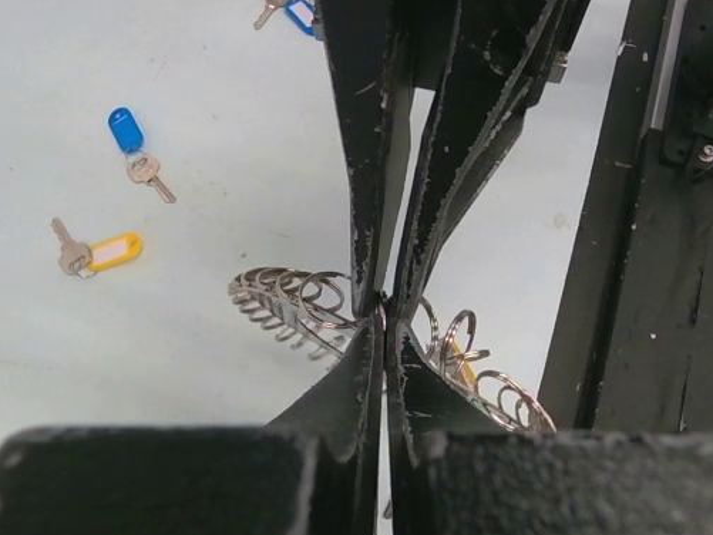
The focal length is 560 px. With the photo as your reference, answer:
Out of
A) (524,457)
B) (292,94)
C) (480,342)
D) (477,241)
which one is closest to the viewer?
(524,457)

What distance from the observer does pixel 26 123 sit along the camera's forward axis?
1.645 ft

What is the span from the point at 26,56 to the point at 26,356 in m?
0.284

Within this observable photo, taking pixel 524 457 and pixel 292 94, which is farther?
pixel 292 94

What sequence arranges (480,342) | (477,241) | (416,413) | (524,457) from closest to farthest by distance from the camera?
1. (524,457)
2. (416,413)
3. (480,342)
4. (477,241)

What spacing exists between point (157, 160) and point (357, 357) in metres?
0.420

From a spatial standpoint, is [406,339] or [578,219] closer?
[406,339]

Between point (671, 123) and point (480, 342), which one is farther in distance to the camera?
point (671, 123)

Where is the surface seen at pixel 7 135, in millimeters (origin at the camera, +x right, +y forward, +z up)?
(-302, 498, 114)

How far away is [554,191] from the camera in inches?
17.97

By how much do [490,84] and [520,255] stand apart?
341 millimetres

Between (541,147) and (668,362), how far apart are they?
0.202 meters

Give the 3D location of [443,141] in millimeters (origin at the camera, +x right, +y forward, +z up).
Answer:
(20, 126, 29)

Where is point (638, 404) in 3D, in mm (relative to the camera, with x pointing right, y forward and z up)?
(205, 392, -100)

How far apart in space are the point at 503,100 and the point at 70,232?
1.423 ft

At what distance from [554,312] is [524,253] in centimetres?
5.2

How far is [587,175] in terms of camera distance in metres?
0.460

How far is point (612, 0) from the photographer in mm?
522

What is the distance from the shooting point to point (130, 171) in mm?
479

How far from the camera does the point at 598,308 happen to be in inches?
16.80

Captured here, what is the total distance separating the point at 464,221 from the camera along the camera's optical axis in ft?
1.478

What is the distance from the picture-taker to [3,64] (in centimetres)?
52.3

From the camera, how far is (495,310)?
0.425 meters
